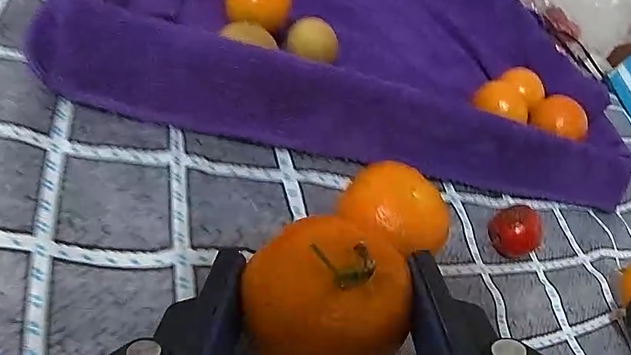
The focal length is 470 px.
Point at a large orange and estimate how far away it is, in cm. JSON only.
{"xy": [325, 293], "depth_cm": 9.3}
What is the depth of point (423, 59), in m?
0.28
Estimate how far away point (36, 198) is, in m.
0.12
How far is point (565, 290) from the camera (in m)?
0.20
